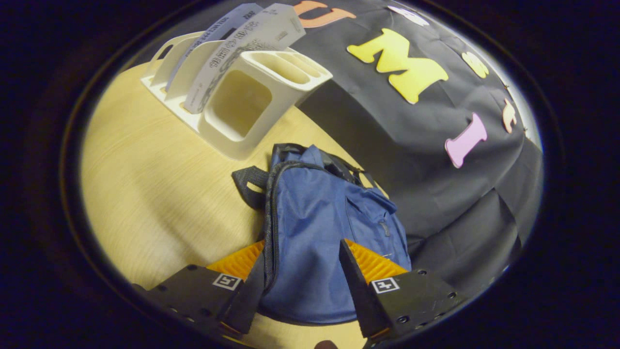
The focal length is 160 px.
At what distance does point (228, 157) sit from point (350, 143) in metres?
0.54

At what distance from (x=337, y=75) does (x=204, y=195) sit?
62.6cm

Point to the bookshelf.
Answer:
(242, 104)

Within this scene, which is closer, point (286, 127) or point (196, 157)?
point (196, 157)

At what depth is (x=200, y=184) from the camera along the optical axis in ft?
0.58

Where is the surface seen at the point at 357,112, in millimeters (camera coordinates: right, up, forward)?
(196, 336, 531)

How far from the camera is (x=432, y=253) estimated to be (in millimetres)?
639

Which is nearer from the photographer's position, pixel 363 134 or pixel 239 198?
pixel 239 198

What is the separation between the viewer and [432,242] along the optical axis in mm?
686

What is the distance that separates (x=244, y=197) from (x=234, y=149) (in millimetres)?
84

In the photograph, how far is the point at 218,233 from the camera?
6.18 inches

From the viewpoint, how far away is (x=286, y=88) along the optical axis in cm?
12.6

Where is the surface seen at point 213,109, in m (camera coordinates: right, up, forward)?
(-0.127, 0.124, 0.164)

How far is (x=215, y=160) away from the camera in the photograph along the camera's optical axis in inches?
8.26

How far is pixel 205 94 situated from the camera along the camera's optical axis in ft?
0.52

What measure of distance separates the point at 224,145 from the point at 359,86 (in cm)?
55.1

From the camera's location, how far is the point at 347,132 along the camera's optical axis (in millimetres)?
601

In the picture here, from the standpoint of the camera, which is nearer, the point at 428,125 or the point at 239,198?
the point at 239,198

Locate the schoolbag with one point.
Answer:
(319, 232)
